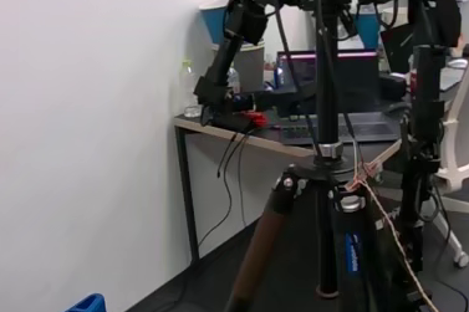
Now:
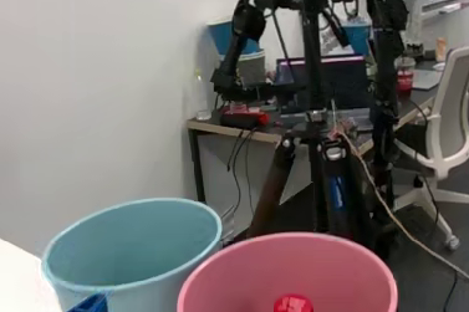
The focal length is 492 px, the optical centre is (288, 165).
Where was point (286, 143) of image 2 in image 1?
[288, 182]
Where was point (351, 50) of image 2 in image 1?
[360, 42]
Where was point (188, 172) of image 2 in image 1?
[174, 174]
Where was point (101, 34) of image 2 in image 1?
[73, 18]
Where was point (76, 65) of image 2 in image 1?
[42, 54]
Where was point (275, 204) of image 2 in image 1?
[270, 256]
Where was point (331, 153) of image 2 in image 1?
[346, 203]
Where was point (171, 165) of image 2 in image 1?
[154, 167]
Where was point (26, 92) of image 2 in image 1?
out of view
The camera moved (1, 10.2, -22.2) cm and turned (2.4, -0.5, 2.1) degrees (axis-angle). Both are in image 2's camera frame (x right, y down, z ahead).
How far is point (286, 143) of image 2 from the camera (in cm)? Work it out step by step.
In image 1: (288, 182)
Lens distortion: small
With the camera's turn undone = (288, 182) rotated by (-2.4, 0.5, -2.1) degrees = (293, 203)
Parallax in y = 203 - 143 = 60 px
Pixels from centre = 203 - 165 = 38 px
Depth = (focal length × move down - pixels from centre × move ahead) / parallax = (492 × 10.2 - 38 × (-22.2)) / 60 = (5018.4 - (-843.6)) / 60 = 5862 / 60 = 97.7 cm
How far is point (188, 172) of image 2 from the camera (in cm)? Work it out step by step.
In image 1: (174, 174)
Lens distortion: small
With the camera's turn undone = (174, 174) rotated by (-2.4, 0.5, -2.1) degrees = (179, 199)
Parallax in y = 199 - 172 = 27 px
Pixels from centre = 199 - 165 = 34 px
Depth = (focal length × move down - pixels from centre × move ahead) / parallax = (492 × 10.2 - 34 × (-22.2)) / 27 = (5018.4 - (-754.8)) / 27 = 5773.2 / 27 = 213.8 cm
